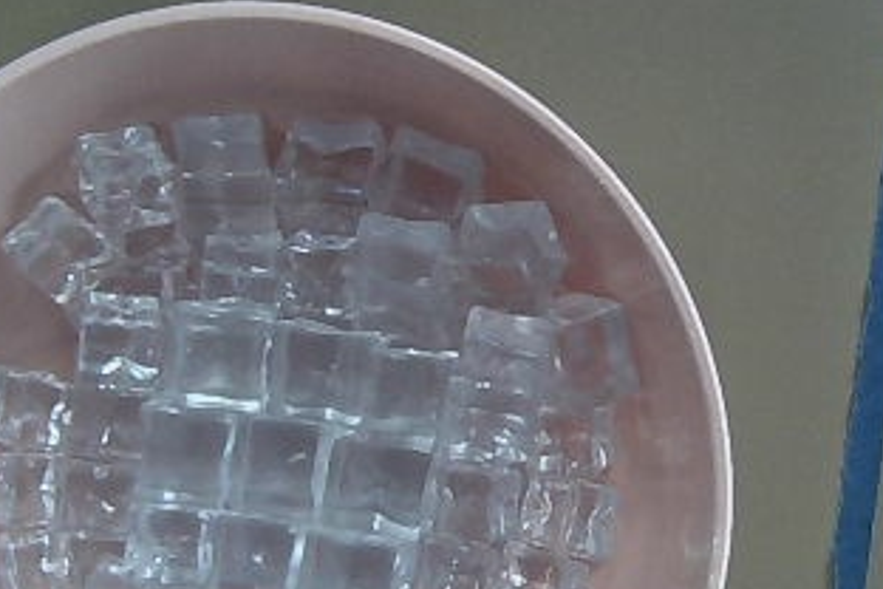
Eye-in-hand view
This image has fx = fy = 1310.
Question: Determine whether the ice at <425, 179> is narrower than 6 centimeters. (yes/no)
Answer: yes

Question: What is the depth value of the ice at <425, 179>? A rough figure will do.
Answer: 32 centimeters

